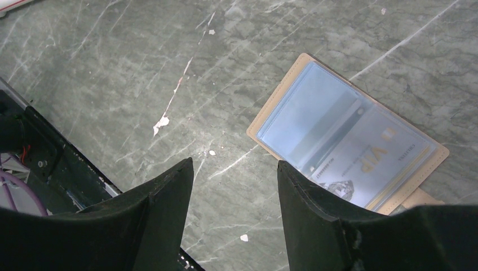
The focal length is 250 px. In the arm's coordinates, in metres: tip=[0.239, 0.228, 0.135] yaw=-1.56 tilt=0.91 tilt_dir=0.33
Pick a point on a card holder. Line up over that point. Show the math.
Card holder: pixel (315, 125)
Going straight down, the gripper lands at: (280, 149)
Error right in the image: about 0.035 m
Error up in the image: about 0.026 m
Image right, in the arm's axes = (cos(yaw), sin(yaw)) = (cos(-1.56), sin(-1.56)) = (0.011, -1.000)
Image up, in the arm's axes = (-sin(yaw), cos(yaw)) = (1.000, 0.011)
Move = error right * image right + error up * image up = 0.035 * (0.011, -1.000) + 0.026 * (1.000, 0.011) = (0.026, -0.035) m
Target = tip + move = (0.239, 0.228) + (0.026, -0.035) = (0.265, 0.193) m
Distance to move = sqrt(0.026^2 + (-0.035)^2) = 0.044 m
Already lined up (within 0.02 m)? 0.044 >= 0.02, so no
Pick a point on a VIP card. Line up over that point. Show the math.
VIP card: pixel (372, 158)
Going straight down, the gripper lands at: (280, 149)
Error right in the image: about 0.086 m
Error up in the image: about -0.006 m
Image right, in the arm's axes = (cos(yaw), sin(yaw)) = (cos(-1.56), sin(-1.56)) = (0.011, -1.000)
Image up, in the arm's axes = (-sin(yaw), cos(yaw)) = (1.000, 0.011)
Move = error right * image right + error up * image up = 0.086 * (0.011, -1.000) + (-0.006) * (1.000, 0.011) = (-0.005, -0.086) m
Target = tip + move = (0.239, 0.228) + (-0.005, -0.086) = (0.234, 0.142) m
Distance to move = sqrt((-0.005)^2 + (-0.086)^2) = 0.086 m
Already lined up (within 0.02 m)? 0.086 >= 0.02, so no
